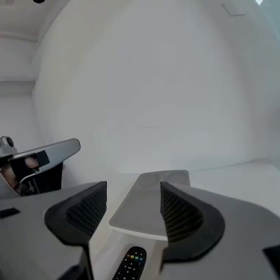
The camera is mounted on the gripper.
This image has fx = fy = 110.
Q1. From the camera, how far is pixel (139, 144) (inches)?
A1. 21.7 inches.

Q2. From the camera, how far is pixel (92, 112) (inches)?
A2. 24.3 inches.

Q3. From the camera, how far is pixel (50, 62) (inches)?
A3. 26.8 inches.

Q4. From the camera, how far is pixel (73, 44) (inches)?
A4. 20.6 inches.

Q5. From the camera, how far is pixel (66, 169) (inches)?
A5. 41.0 inches.

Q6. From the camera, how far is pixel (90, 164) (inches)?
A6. 30.8 inches.

